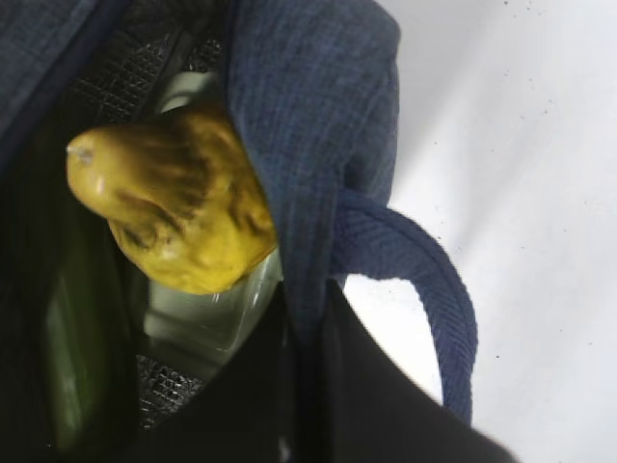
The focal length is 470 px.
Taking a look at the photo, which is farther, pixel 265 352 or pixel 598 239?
pixel 598 239

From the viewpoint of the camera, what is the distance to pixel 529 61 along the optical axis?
26.3 cm

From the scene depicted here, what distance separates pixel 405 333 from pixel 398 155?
0.109m

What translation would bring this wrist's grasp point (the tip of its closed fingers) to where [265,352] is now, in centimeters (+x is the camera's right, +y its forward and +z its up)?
(-0.7, -3.7, 0.1)

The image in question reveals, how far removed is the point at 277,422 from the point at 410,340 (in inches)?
9.60

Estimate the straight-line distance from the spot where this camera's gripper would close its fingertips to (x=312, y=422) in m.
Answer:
0.032

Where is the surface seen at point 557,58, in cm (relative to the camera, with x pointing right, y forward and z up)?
(13.5, 26.1, 8.5)

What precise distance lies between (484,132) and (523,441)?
0.629ft

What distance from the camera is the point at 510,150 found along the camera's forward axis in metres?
0.271

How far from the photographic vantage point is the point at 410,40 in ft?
0.879

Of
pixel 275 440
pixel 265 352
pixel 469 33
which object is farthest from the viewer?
pixel 469 33

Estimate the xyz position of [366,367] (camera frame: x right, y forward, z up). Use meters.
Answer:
(0.009, 0.080, -0.026)

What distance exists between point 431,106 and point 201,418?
0.788 feet

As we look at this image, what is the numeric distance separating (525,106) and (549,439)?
0.665 ft

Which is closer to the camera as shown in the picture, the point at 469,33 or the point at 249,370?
the point at 249,370

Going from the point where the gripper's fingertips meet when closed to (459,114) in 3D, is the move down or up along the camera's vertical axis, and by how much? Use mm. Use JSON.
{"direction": "up", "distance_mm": 82}

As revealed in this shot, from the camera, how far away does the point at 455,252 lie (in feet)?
0.929

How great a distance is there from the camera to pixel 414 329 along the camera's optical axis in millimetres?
293

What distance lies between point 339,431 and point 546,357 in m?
0.270

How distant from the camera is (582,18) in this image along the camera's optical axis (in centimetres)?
25.7

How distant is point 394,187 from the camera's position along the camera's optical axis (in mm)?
281

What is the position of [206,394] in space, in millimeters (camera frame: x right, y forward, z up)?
(-16, 72, -27)

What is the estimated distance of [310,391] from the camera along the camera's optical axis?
9.5cm

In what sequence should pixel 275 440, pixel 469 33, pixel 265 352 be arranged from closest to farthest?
pixel 275 440, pixel 265 352, pixel 469 33

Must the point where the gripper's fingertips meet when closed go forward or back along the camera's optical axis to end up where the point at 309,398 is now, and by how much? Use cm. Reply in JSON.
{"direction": "back", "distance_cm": 2.7}

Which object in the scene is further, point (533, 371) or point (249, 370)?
point (533, 371)

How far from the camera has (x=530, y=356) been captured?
288 millimetres
